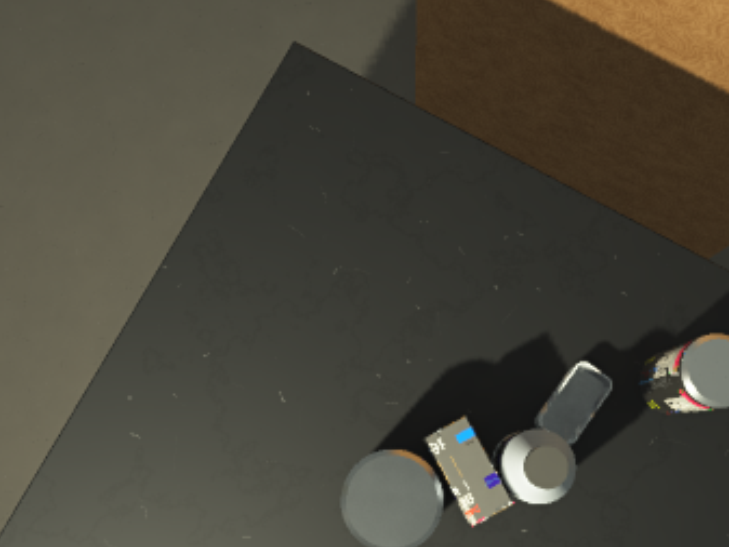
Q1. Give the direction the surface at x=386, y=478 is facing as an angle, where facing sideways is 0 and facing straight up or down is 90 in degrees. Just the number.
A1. 90

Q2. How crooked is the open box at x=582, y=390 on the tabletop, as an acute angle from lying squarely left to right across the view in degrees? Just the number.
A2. 53

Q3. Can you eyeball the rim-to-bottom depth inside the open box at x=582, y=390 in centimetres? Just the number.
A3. 2.6

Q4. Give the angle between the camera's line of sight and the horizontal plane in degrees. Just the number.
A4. 79

